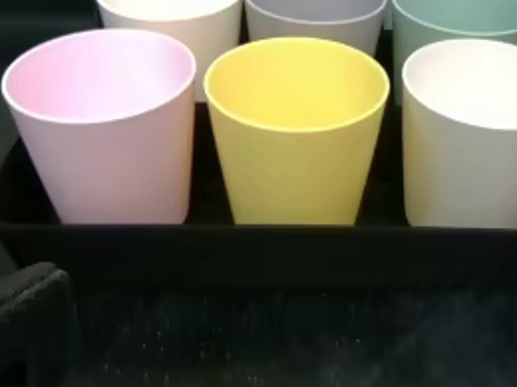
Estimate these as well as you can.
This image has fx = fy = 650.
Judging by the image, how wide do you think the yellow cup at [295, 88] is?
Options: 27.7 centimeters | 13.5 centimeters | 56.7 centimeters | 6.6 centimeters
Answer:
6.6 centimeters
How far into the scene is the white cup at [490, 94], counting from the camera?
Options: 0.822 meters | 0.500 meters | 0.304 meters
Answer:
0.304 meters
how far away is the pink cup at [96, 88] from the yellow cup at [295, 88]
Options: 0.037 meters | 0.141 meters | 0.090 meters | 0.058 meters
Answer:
0.090 meters
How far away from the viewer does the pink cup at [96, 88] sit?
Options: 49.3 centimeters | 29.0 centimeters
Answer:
29.0 centimeters
